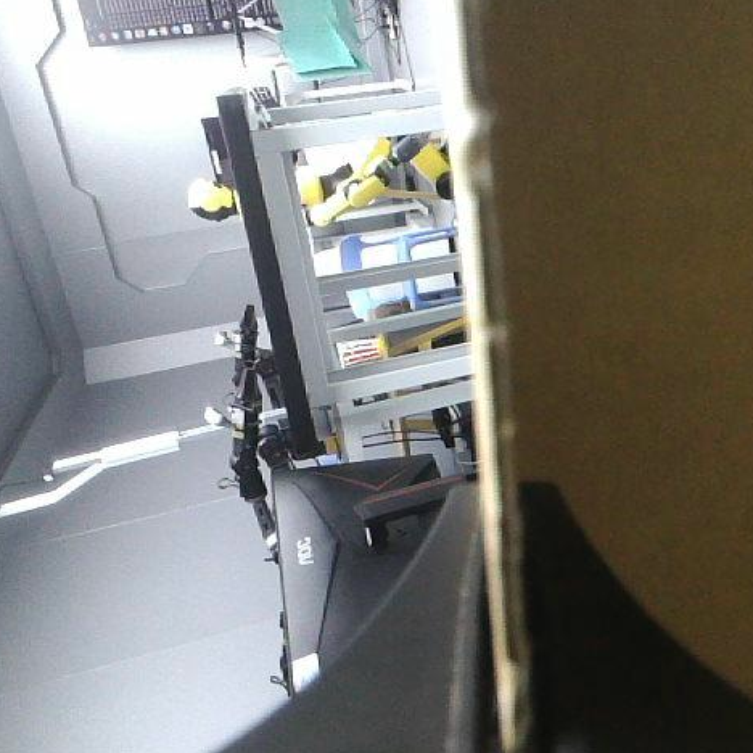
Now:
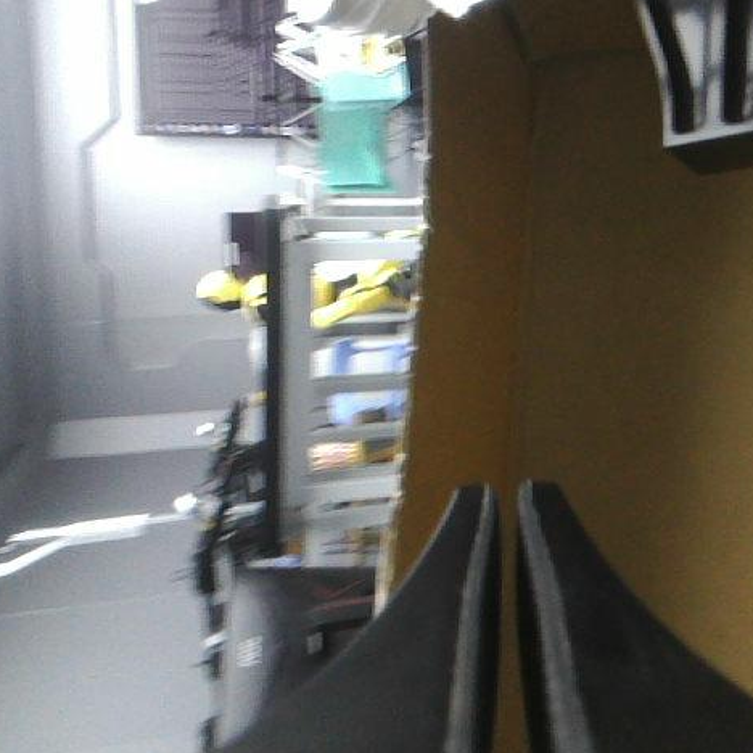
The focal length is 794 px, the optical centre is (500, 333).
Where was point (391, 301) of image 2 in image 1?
[389, 190]
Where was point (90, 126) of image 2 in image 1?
[40, 42]
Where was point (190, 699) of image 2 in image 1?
[255, 596]
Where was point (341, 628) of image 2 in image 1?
[391, 519]
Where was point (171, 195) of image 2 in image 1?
[143, 103]
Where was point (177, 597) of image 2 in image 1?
[224, 505]
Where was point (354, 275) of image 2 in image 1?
[345, 167]
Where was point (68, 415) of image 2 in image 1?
[92, 342]
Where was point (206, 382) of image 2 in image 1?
[219, 293]
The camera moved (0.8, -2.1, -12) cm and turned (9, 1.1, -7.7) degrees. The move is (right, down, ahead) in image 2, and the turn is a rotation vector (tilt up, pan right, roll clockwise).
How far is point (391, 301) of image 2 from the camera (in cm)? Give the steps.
In image 1: (389, 190)
Lens distortion: small
Without the rotation = (389, 190) rotated by (-9, -1.1, 7.7) degrees = (387, 301)
Parallax in x = 387 - 391 = -4 px, too small to triangulate
Depth by eye: about 366.9 cm
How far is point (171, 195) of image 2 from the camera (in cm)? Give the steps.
In image 1: (143, 103)
Lens distortion: small
Without the rotation = (143, 103) rotated by (-9, -1.1, 7.7) degrees = (163, 187)
Parallax in x = 163 - 171 = -8 px, too small to triangulate
Depth by eye: about 523.7 cm
